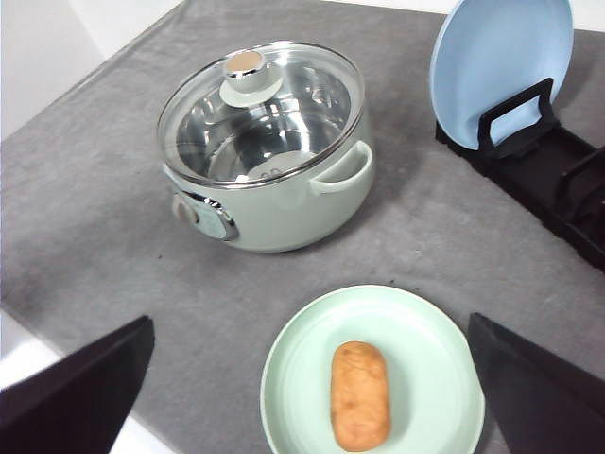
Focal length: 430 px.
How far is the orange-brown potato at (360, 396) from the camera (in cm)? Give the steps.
Real span ≈ 4.7 cm
Edges: (331, 396), (388, 396)
Span in the image = 388 − 331 = 57 px
Distance from the camera = focal length × real span ÷ span in the image = 430 × 4.7 ÷ 57 = 35.5 cm
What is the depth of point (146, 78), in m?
0.83
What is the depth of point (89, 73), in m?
0.89
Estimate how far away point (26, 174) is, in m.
0.72
